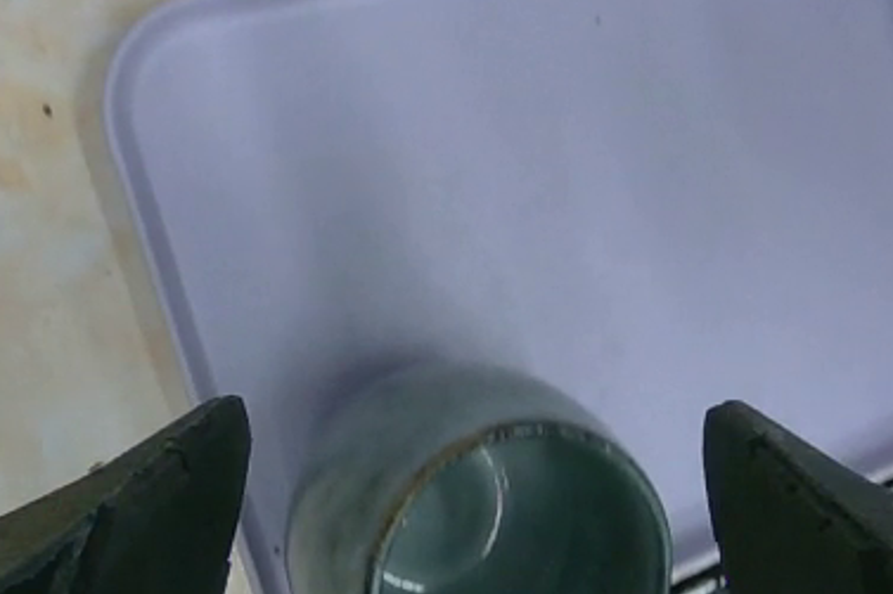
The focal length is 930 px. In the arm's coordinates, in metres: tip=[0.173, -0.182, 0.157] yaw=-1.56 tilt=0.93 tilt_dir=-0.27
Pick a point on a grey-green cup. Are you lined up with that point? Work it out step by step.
Grey-green cup: at (477, 543)
Where the gripper would land if it went straight down: (323, 375)
Gap right in the image ≈ 0.046 m
Gap up in the image ≈ -0.054 m
Image right, in the arm's axes = (cos(yaw), sin(yaw)) = (cos(-1.56), sin(-1.56)) = (0.011, -1.000)
Image up, in the arm's axes = (-sin(yaw), cos(yaw)) = (1.000, 0.011)
Move = gap right · image right + gap up · image up = 0.046 · (0.011, -1.000) + (-0.054) · (1.000, 0.011) = (-0.053, -0.047) m
Goal = tip + move = (0.173, -0.182) + (-0.053, -0.047) = (0.120, -0.229) m
Length of the move = √((-0.053)² + (-0.047)²) = 0.071 m
Lined up (within 0.02 m)? 0.071 ≥ 0.02, so no
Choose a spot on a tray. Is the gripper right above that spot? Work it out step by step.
Tray: at (640, 157)
Where the gripper would land if it went straight down: (323, 375)
Gap right in the image ≈ 0.111 m
Gap up in the image ≈ 0.073 m
Image right, in the arm's axes = (cos(yaw), sin(yaw)) = (cos(-1.56), sin(-1.56)) = (0.011, -1.000)
Image up, in the arm's axes = (-sin(yaw), cos(yaw)) = (1.000, 0.011)
Move = gap right · image right + gap up · image up = 0.111 · (0.011, -1.000) + 0.073 · (1.000, 0.011) = (0.074, -0.110) m
Goal = tip + move = (0.173, -0.182) + (0.074, -0.110) = (0.247, -0.292) m
Length of the move = √(0.074² + (-0.110)²) = 0.133 m
Lined up (within 0.02 m)? 0.133 ≥ 0.02, so no
